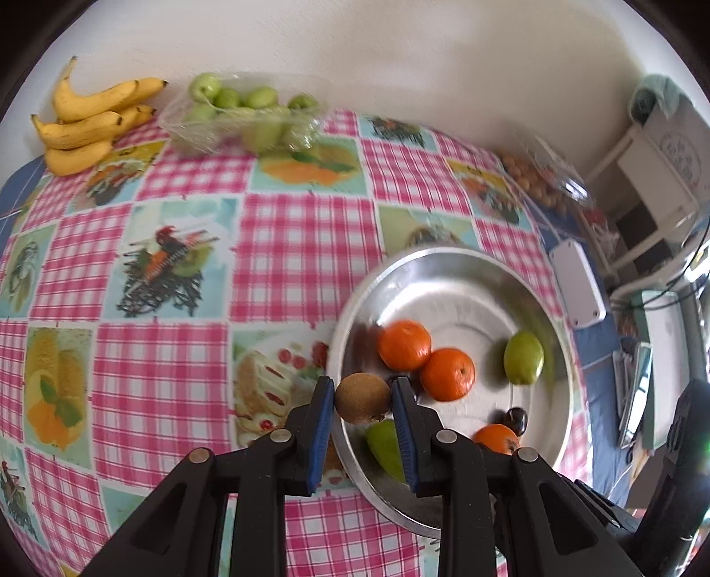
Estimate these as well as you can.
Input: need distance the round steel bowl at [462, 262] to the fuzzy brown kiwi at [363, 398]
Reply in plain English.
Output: About 162 millimeters, straight-line.
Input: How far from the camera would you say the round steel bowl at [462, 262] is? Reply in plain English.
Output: I'd say 223 millimeters.
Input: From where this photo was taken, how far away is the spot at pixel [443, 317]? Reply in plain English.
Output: Roughly 223 millimeters.
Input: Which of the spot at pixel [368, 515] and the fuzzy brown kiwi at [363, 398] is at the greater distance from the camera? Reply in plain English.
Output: The spot at pixel [368, 515] lies farther out.
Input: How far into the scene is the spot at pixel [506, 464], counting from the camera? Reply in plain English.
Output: About 64 millimeters from the camera.
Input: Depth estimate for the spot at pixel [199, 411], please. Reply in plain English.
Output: Its depth is about 151 millimeters.
